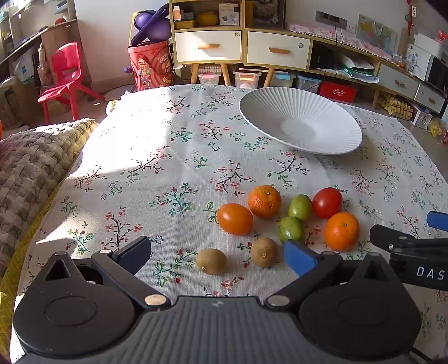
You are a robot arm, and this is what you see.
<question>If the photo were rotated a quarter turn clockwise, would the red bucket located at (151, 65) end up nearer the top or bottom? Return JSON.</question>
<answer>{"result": "top"}</answer>
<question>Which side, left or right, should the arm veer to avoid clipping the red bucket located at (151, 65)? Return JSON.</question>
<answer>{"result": "right"}</answer>
